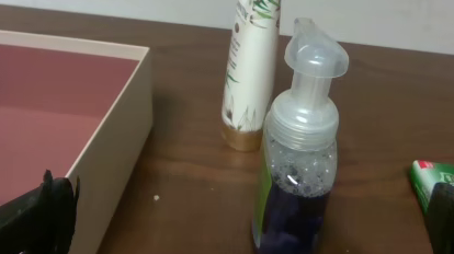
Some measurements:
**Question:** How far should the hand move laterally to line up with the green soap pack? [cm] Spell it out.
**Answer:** right by sixteen centimetres

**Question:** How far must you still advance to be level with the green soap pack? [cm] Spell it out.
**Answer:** nineteen centimetres

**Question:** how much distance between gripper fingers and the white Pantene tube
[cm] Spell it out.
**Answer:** twenty-one centimetres

